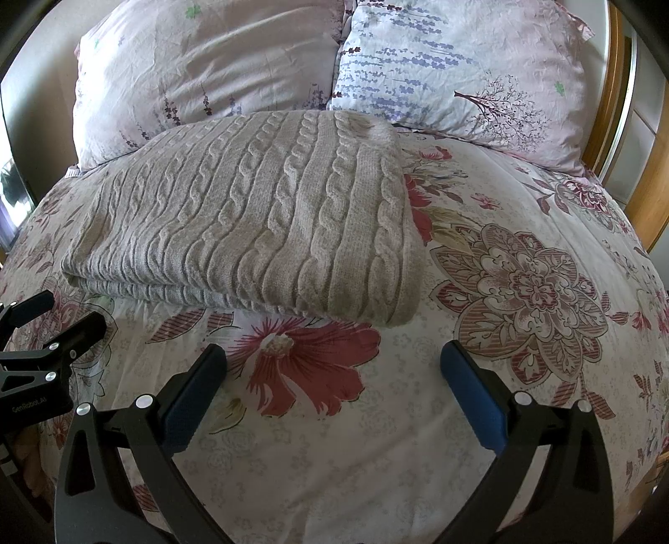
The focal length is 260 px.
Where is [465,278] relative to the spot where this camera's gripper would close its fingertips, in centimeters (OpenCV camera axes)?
(7.6, -3.2, 0.8)

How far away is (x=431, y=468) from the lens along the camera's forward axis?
7.2cm

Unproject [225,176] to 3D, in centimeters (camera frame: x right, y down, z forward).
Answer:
(-6.4, -5.5, 13.4)

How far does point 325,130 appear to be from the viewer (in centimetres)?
16.8

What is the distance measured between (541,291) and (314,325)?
146mm

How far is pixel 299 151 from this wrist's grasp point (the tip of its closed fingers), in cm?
11.2

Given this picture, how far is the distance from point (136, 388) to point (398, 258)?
14.1cm

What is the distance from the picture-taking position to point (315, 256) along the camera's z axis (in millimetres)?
100

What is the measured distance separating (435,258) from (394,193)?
0.05 m

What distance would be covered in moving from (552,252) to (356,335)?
0.18m

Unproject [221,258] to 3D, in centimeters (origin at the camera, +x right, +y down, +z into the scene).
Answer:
(-4.6, -0.5, 9.8)

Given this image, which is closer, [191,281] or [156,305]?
[191,281]

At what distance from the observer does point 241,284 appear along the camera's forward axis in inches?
3.69

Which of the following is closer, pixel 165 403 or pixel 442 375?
pixel 165 403

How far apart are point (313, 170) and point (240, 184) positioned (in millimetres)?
42

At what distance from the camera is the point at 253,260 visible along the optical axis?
98mm

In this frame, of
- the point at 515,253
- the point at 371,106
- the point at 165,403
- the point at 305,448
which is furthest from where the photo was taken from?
the point at 371,106

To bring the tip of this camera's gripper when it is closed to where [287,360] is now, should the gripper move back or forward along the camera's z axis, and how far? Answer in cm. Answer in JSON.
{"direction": "back", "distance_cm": 2.2}

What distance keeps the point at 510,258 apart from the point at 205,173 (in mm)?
208

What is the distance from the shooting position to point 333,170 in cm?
13.1

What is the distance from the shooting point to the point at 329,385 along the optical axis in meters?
0.10

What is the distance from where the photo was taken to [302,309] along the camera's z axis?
9.5 centimetres

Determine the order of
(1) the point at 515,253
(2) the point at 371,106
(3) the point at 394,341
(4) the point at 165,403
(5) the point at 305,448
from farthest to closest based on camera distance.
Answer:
(2) the point at 371,106, (1) the point at 515,253, (3) the point at 394,341, (5) the point at 305,448, (4) the point at 165,403

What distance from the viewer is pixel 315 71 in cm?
25.7

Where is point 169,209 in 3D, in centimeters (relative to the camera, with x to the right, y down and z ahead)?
(-9.7, -3.6, 12.6)

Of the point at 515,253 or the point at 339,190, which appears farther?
the point at 515,253

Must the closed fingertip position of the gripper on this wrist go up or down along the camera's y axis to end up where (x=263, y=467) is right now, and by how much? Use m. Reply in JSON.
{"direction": "down", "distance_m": 0.040}
